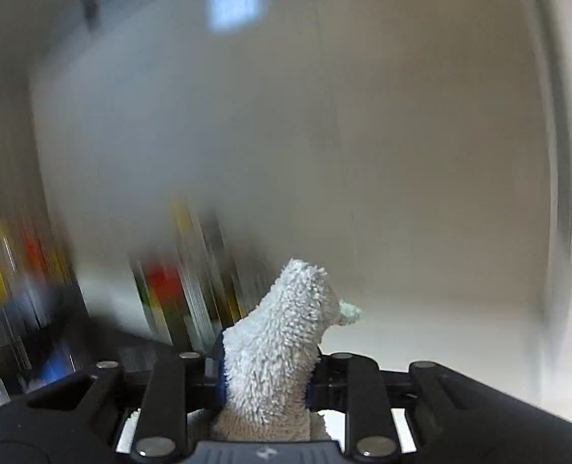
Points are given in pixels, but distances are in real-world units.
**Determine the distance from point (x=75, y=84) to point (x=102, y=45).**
around 17.4 cm

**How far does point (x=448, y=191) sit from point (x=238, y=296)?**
around 41.9 cm

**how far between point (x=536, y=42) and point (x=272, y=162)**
around 47.6 cm

